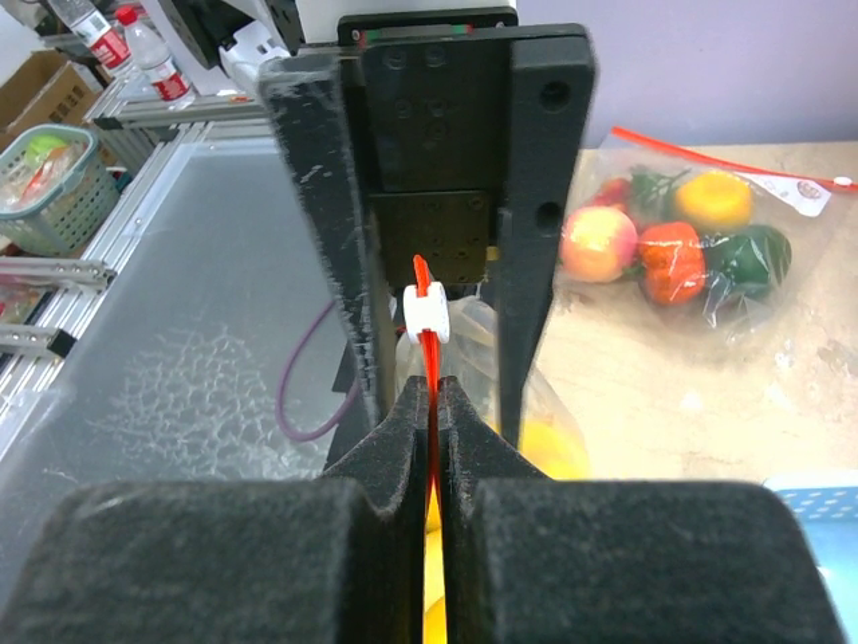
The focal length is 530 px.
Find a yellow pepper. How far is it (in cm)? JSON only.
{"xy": [716, 201], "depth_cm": 50.4}
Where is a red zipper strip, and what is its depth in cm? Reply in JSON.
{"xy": [621, 133], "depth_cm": 64.9}
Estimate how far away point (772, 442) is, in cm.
43.2
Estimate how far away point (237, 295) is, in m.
0.651
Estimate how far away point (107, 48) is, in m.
1.081
